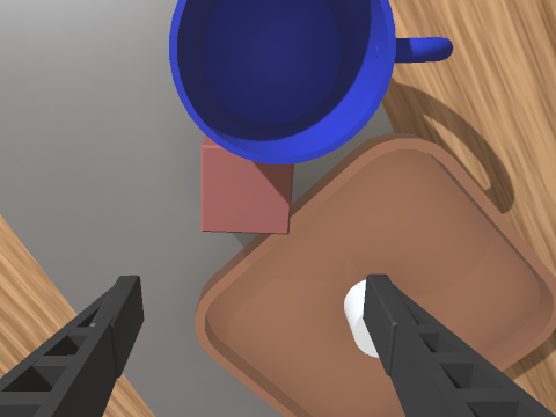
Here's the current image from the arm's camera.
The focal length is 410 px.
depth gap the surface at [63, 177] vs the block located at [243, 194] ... 3.4 cm
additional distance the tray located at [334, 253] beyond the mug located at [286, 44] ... 5.1 cm
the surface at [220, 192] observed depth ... 22.0 cm
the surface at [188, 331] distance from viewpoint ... 30.2 cm
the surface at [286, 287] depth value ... 29.0 cm
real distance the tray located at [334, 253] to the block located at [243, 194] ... 9.1 cm
